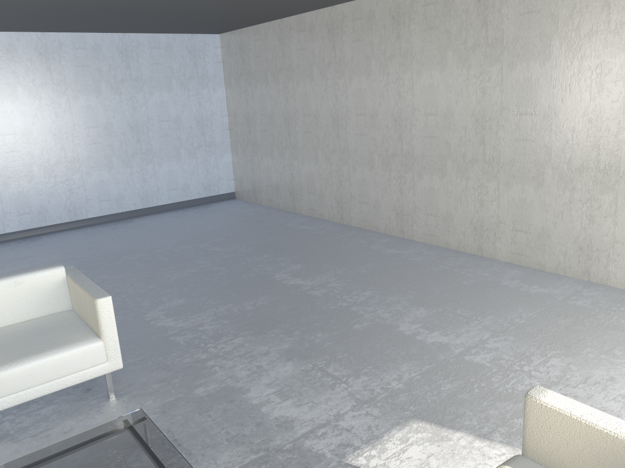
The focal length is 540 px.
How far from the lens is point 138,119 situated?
7.54 meters

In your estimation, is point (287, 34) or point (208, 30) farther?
point (208, 30)

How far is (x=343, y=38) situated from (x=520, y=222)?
2.84 m

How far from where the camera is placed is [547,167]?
4.40 meters

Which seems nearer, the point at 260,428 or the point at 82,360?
the point at 260,428

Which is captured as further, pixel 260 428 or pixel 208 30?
pixel 208 30

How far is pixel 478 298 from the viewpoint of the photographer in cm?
411

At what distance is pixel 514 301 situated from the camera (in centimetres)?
402

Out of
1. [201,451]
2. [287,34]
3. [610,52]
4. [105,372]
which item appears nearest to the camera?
[201,451]

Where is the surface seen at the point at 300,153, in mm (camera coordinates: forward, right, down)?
(7053, -155, -1054)

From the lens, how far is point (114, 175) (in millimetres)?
7470

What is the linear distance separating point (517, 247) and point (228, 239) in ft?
10.4

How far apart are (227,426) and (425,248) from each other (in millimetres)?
3239

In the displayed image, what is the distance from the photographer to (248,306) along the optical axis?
13.9ft

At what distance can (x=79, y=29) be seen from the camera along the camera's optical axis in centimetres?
662

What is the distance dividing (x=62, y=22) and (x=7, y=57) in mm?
1016

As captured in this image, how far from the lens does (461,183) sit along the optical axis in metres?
5.12

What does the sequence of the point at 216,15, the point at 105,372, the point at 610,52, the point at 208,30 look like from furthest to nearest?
the point at 208,30 → the point at 216,15 → the point at 610,52 → the point at 105,372

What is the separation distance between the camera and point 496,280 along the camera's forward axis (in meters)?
4.48

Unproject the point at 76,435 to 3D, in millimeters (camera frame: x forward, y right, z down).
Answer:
(2406, -1048, 897)

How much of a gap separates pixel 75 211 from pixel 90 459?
562 cm

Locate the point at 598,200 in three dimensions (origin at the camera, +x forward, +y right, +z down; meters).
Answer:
(4.14, 2.18, -0.25)

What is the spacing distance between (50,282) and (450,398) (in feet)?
7.96
